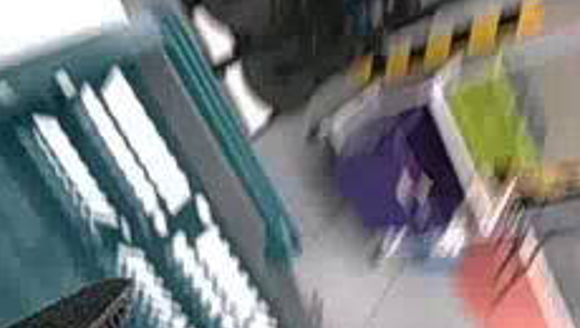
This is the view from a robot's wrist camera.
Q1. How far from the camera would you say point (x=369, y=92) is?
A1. 7.4 ft

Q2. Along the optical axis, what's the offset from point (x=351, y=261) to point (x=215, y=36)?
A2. -0.9 ft

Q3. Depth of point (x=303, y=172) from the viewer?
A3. 6.7 ft

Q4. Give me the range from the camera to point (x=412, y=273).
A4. 7.8 ft

